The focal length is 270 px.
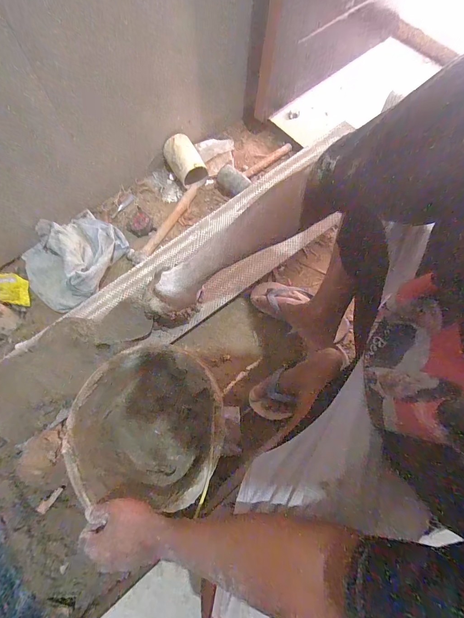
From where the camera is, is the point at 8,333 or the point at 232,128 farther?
the point at 232,128

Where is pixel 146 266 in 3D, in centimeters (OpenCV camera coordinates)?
(-23.2, -11.7, 73.2)

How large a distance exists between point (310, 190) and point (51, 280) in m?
0.693

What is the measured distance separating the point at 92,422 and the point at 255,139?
0.954m

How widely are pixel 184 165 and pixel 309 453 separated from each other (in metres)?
0.776

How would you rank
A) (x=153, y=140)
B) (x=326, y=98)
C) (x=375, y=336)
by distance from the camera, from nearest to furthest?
(x=375, y=336) < (x=153, y=140) < (x=326, y=98)

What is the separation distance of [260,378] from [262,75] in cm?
87.3

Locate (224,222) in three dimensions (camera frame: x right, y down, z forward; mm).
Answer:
(-21, -233, 726)

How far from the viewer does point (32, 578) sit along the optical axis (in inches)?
21.01

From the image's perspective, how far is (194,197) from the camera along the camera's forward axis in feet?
2.782

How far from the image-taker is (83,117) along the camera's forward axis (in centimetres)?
72.0

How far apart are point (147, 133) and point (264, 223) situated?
64.9cm

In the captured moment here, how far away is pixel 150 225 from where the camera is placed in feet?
2.581

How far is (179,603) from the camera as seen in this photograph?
481mm

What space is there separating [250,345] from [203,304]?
0.541 ft

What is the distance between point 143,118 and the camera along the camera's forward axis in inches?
30.35

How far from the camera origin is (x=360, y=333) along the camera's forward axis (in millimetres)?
573

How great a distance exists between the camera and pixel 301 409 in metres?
0.631

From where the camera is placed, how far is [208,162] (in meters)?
0.893

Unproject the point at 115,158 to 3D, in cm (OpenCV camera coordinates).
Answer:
(-37.5, -48.2, 85.4)

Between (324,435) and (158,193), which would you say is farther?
(158,193)

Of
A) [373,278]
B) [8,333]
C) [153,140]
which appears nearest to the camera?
[373,278]
